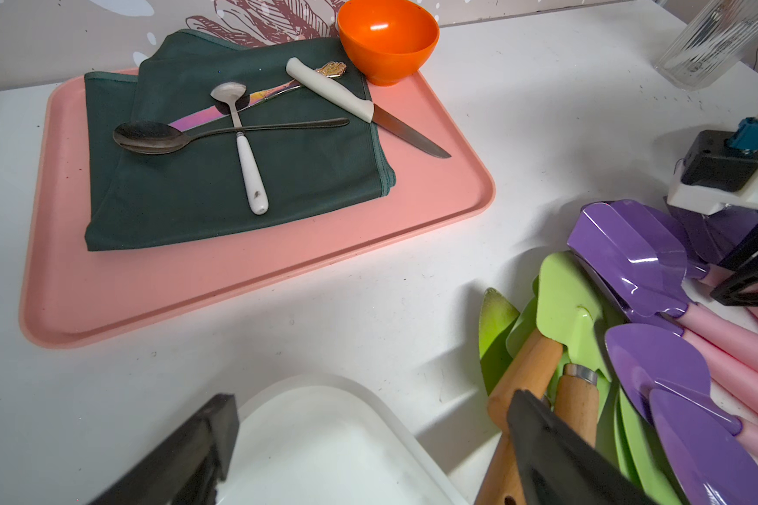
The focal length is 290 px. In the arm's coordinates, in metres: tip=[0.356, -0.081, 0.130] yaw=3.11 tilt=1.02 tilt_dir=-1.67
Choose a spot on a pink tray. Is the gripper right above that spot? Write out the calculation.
Pink tray: at (90, 296)
Spot straight below the gripper: (356, 416)
Offset right in the image ≈ -0.193 m
Offset up in the image ≈ 0.071 m
Image right, in the arm's axes = (cos(yaw), sin(yaw)) = (cos(3.11), sin(3.11)) = (-1.000, 0.032)
Image up, in the arm's axes = (-sin(yaw), cos(yaw)) = (-0.032, -1.000)
Move = offset right * image right + offset up * image up = -0.193 * (-1.000, 0.032) + 0.071 * (-0.032, -1.000) = (0.191, -0.077) m
Goal = tip + move = (0.356, -0.081) + (0.191, -0.077) = (0.547, -0.158) m
Distance to move = sqrt(0.191^2 + (-0.077)^2) = 0.206 m
Lined up (within 0.02 m)? 0.206 >= 0.02, so no
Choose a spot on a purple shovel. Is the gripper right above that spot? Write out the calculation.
Purple shovel: at (605, 240)
Spot straight below the gripper: (356, 416)
Offset right in the image ≈ 0.208 m
Offset up in the image ≈ 0.121 m
Image right, in the arm's axes = (cos(yaw), sin(yaw)) = (cos(3.11), sin(3.11)) = (-1.000, 0.032)
Image up, in the arm's axes = (-sin(yaw), cos(yaw)) = (-0.032, -1.000)
Move = offset right * image right + offset up * image up = 0.208 * (-1.000, 0.032) + 0.121 * (-0.032, -1.000) = (-0.212, -0.114) m
Goal = tip + move = (0.356, -0.081) + (-0.212, -0.114) = (0.144, -0.195) m
Distance to move = sqrt((-0.212)^2 + (-0.114)^2) = 0.241 m
Lined up (within 0.02 m)? 0.241 >= 0.02, so no
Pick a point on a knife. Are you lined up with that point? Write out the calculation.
Knife: at (322, 85)
Spot straight below the gripper: (356, 416)
Offset right in the image ≈ -0.045 m
Offset up in the image ≈ 0.291 m
Image right, in the arm's axes = (cos(yaw), sin(yaw)) = (cos(3.11), sin(3.11)) = (-1.000, 0.032)
Image up, in the arm's axes = (-sin(yaw), cos(yaw)) = (-0.032, -1.000)
Move = offset right * image right + offset up * image up = -0.045 * (-1.000, 0.032) + 0.291 * (-0.032, -1.000) = (0.036, -0.292) m
Goal = tip + move = (0.356, -0.081) + (0.036, -0.292) = (0.392, -0.373) m
Distance to move = sqrt(0.036^2 + (-0.292)^2) = 0.294 m
Lined up (within 0.02 m)? 0.294 >= 0.02, so no
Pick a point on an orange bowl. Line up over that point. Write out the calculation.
Orange bowl: at (388, 30)
Spot straight below the gripper: (356, 416)
Offset right in the image ≈ 0.028 m
Offset up in the image ≈ 0.378 m
Image right, in the arm's axes = (cos(yaw), sin(yaw)) = (cos(3.11), sin(3.11)) = (-1.000, 0.032)
Image up, in the arm's axes = (-sin(yaw), cos(yaw)) = (-0.032, -1.000)
Move = offset right * image right + offset up * image up = 0.028 * (-1.000, 0.032) + 0.378 * (-0.032, -1.000) = (-0.040, -0.377) m
Goal = tip + move = (0.356, -0.081) + (-0.040, -0.377) = (0.316, -0.458) m
Distance to move = sqrt((-0.040)^2 + (-0.377)^2) = 0.379 m
Lined up to begin with (within 0.02 m)? 0.379 >= 0.02, so no
